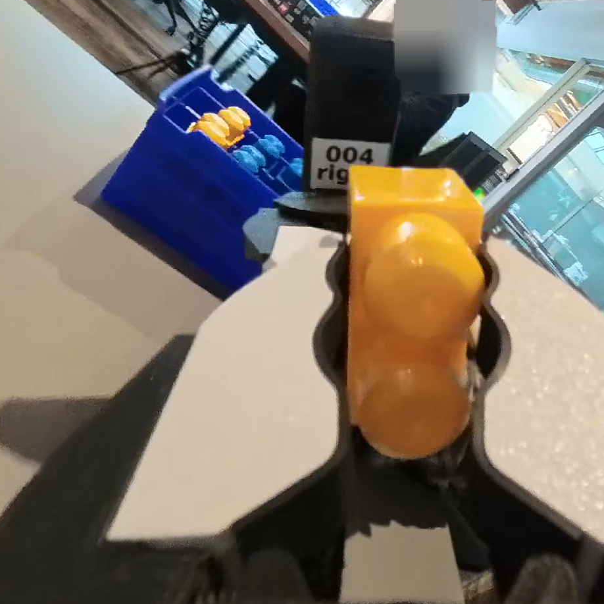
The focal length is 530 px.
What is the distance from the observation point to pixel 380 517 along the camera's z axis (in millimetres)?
419

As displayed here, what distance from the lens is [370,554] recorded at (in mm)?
383

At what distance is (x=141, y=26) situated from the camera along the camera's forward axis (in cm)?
366.3

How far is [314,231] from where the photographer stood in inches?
8.79

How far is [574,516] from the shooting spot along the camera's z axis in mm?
60

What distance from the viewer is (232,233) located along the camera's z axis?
0.482 m

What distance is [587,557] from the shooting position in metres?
0.058

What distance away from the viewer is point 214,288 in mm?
499
